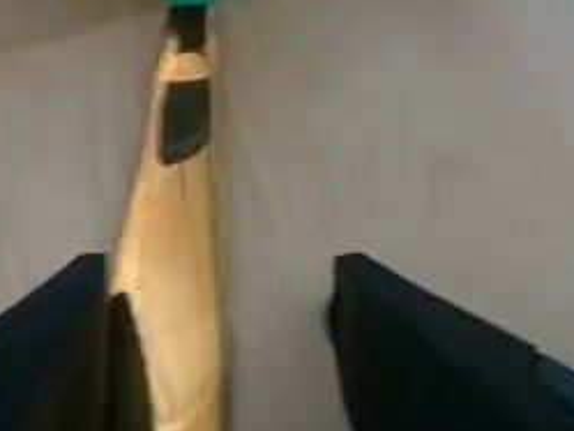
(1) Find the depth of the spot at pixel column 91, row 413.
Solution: Around 8.8 centimeters
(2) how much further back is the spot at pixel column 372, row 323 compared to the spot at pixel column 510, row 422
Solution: Around 2.4 centimeters
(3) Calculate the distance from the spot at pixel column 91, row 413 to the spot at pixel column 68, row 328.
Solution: Around 1.4 centimeters
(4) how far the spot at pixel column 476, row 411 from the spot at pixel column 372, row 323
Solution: Around 2.1 centimeters
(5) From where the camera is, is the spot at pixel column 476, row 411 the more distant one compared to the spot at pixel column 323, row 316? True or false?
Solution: False
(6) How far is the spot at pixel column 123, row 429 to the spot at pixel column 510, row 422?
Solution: Around 4.6 centimeters
